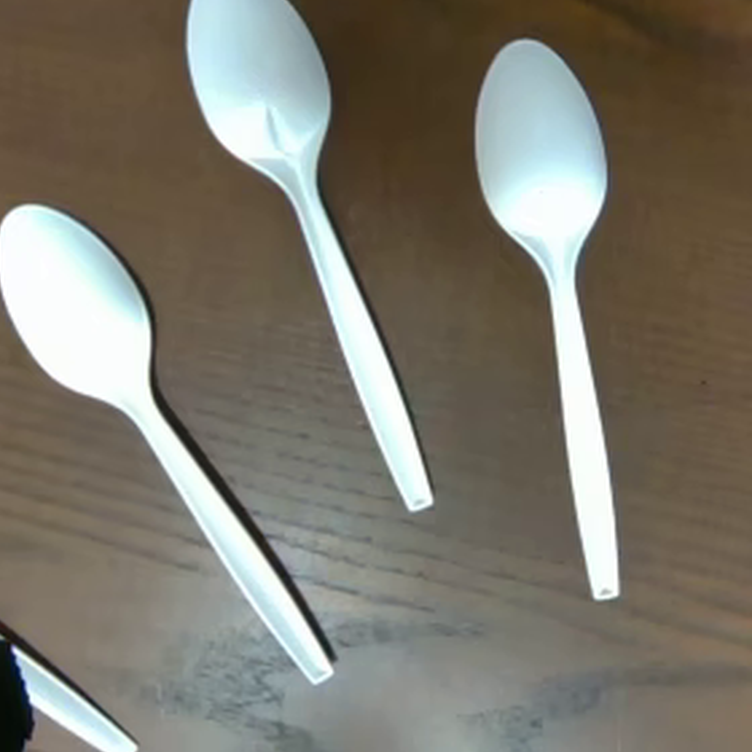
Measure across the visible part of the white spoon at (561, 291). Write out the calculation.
True span ≈ 17.0 cm
Opposite edges: (520, 40), (613, 597)
Span in pixels = √((613 − 520)² + (597 − 40)²) = 565 px
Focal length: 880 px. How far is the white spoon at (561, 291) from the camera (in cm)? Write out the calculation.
Depth = focal length × true span / span in pixels = 880 × 17.0 / 565 = 26.5 cm
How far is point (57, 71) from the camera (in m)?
0.25
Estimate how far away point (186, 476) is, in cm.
26.5
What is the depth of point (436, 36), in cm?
25.4
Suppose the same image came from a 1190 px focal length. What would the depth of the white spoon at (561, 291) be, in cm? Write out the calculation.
Depth = focal length × true span / span in pixels = 1190 × 17.0 / 565 = 35.8 cm
